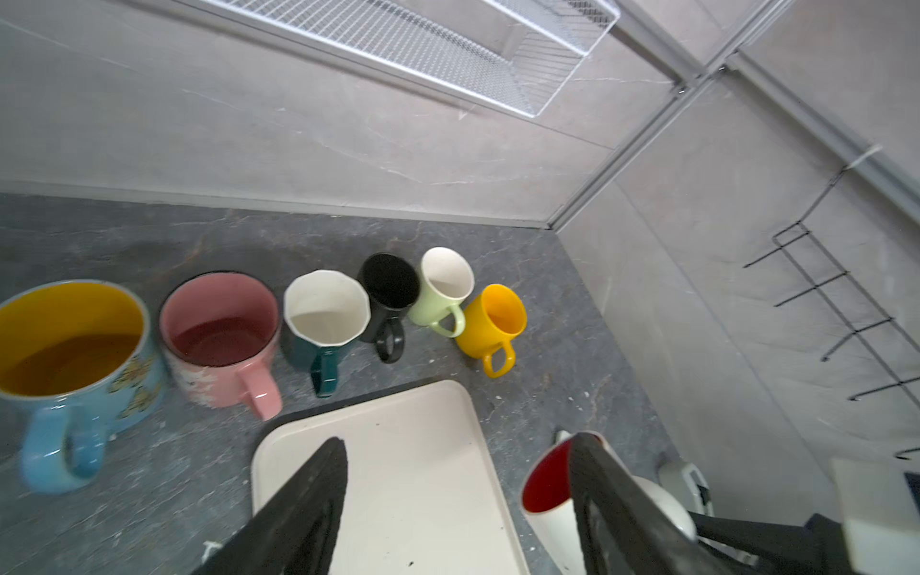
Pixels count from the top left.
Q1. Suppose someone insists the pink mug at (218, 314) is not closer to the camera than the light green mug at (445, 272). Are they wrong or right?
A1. wrong

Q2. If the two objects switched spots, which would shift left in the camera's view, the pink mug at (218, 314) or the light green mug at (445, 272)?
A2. the light green mug

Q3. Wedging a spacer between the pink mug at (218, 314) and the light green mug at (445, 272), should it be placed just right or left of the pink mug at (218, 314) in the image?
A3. right

